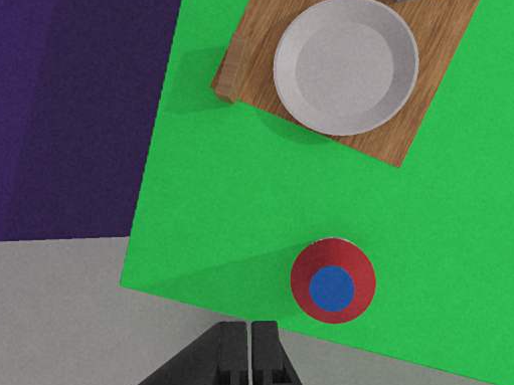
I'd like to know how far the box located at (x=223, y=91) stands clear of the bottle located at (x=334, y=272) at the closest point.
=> approximately 17 centimetres
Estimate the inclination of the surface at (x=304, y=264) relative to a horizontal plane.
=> approximately 58 degrees
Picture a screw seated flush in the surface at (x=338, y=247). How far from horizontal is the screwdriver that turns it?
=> approximately 32 degrees
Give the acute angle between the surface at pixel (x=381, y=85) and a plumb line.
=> approximately 90 degrees
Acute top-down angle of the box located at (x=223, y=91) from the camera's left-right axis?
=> approximately 72 degrees
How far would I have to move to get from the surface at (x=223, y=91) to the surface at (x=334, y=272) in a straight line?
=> approximately 24 centimetres
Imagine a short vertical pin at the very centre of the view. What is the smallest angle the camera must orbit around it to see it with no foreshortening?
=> approximately 79 degrees
